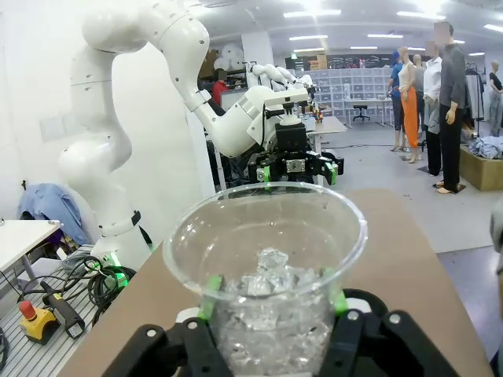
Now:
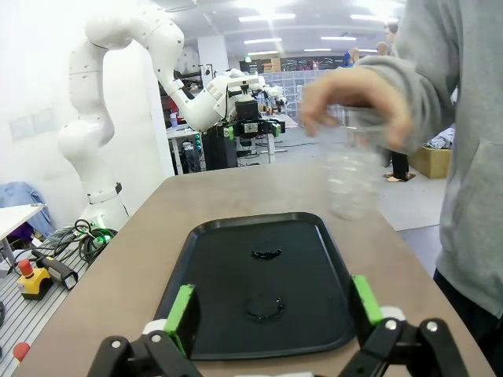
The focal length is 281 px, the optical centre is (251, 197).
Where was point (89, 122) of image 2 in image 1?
[96, 143]
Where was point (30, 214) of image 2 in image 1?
[45, 233]
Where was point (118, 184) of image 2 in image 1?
[136, 212]
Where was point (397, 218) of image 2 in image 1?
[447, 237]
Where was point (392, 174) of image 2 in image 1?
[442, 185]
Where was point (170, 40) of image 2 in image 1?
[190, 40]
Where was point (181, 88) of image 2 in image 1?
[208, 100]
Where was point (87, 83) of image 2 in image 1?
[91, 96]
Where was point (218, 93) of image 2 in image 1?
[254, 110]
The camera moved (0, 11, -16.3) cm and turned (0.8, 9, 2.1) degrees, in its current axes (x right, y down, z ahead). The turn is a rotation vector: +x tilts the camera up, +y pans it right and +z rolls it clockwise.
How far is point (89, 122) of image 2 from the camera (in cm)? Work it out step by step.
Match in image 1: (96, 143)
Lens distortion: too large to triangulate
Depth ≈ 70.0 cm
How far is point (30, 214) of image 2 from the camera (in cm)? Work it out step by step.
Match in image 1: (45, 233)
Lens distortion: too large to triangulate
Depth ≈ 86.7 cm
